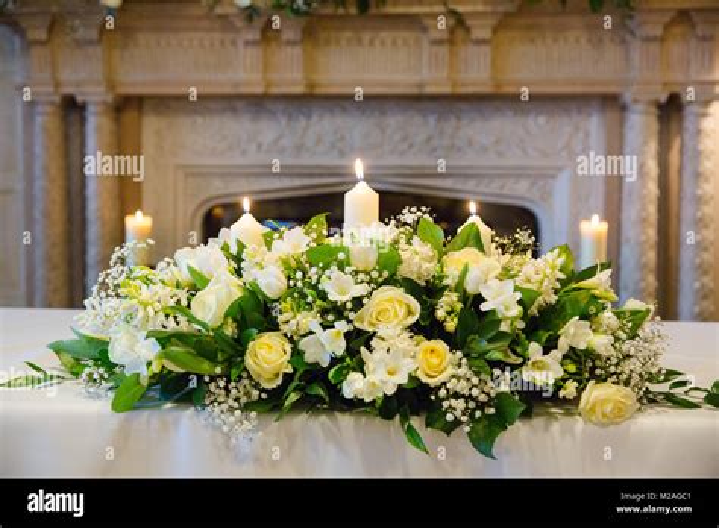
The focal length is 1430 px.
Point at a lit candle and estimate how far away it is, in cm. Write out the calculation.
Position in the image: (360, 202)
Endpoints: (360, 226), (361, 161)
Apparent size = √((361 − 360)² + (226 − 161)²) = 65 px
True size ≈ 9.4 cm
Depth = focal length × true size ÷ apparent size = 1430 × 9.4 ÷ 65 = 206.8 cm
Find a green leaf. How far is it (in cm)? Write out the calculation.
Position in the image: (190, 361)
Endpoints: (163, 351), (220, 372)
Apparent size = √((220 − 163)² + (372 − 351)²) = 61 px
True size ≈ 8.3 cm
Depth = focal length × true size ÷ apparent size = 1430 × 8.3 ÷ 61 = 194.6 cm
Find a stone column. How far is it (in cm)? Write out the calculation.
Position in the image: (50, 205)
Endpoints: (49, 96), (52, 307)
Apparent size = √((52 − 49)² + (307 − 96)²) = 211 px
True size ≈ 63.6 cm
Depth = focal length × true size ÷ apparent size = 1430 × 63.6 ÷ 211 = 431.0 cm
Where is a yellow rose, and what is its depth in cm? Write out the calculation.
Position in the image: (387, 310)
Endpoints: (355, 319), (417, 302)
Apparent size = √((417 − 355)² + (319 − 302)²) = 64 px
True size ≈ 8.7 cm
Depth = focal length × true size ÷ apparent size = 1430 × 8.7 ÷ 64 = 194.4 cm
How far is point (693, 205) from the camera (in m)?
4.188
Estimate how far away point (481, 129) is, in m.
4.317
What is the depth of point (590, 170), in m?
4.313
